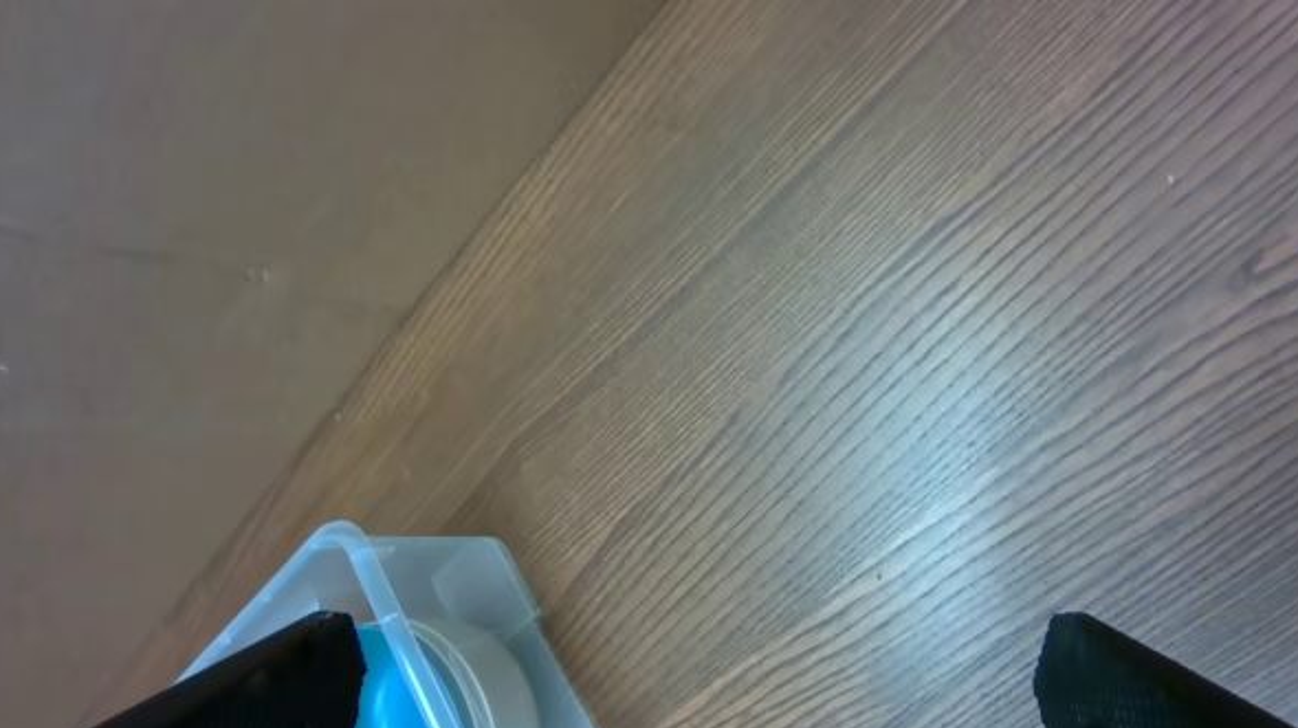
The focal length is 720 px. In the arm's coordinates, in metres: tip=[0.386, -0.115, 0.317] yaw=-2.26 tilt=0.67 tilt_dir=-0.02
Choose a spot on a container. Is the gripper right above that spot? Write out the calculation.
Container: pixel (434, 592)
Where the gripper would land: (953, 502)
Gap right in the picture ≈ -0.332 m
Gap up in the picture ≈ -0.073 m
Picture right, in the arm's axes = (cos(yaw), sin(yaw)) = (cos(-2.26), sin(-2.26)) = (-0.636, -0.772)
Picture up, in the arm's axes = (-sin(yaw), cos(yaw)) = (0.772, -0.636)
Move = gap right * picture right + gap up * picture up = -0.332 * (-0.636, -0.772) + (-0.073) * (0.772, -0.636) = (0.155, 0.303) m
Target = tip + move = (0.386, -0.115) + (0.155, 0.303) = (0.541, 0.188) m
Distance to move = sqrt(0.155^2 + 0.303^2) = 0.340 m
Lined up (within 0.02 m)? 0.340 >= 0.02, so no
